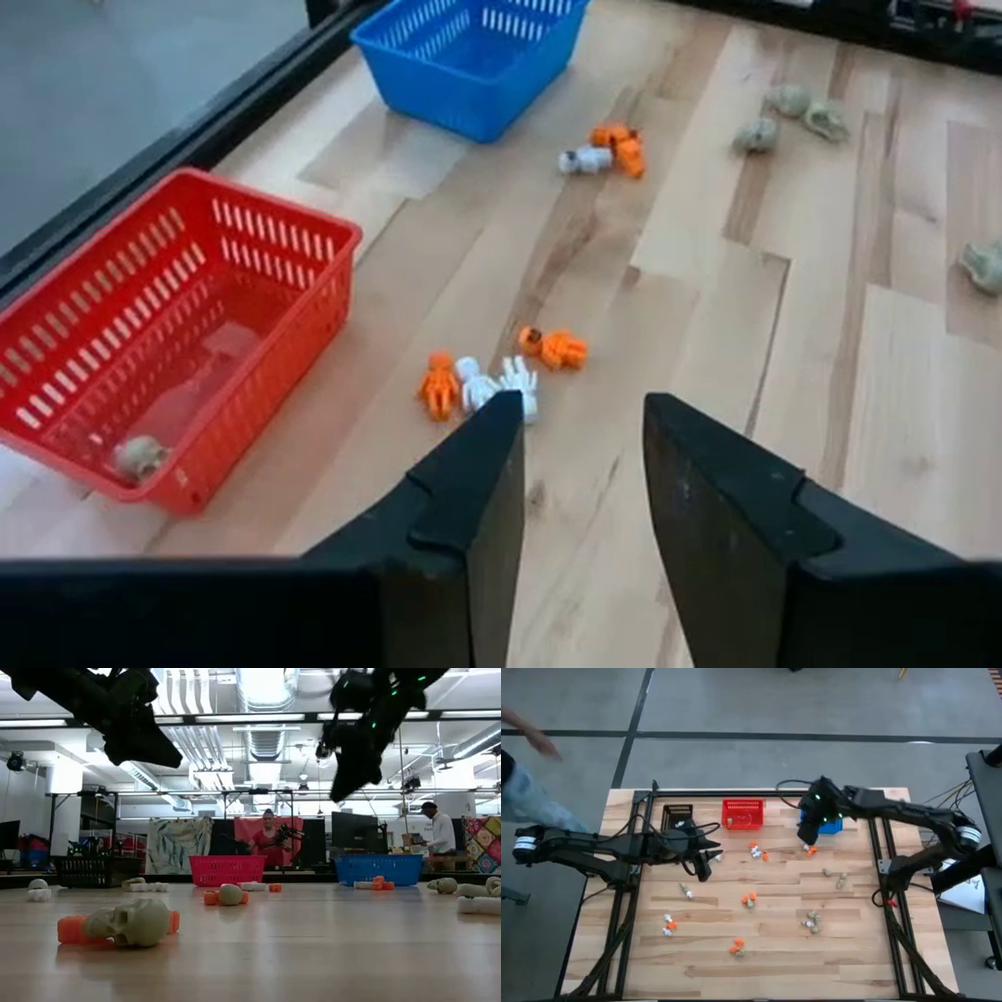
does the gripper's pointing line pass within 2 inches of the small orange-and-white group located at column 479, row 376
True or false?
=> false
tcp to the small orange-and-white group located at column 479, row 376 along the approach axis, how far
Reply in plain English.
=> It's 7.7 inches.
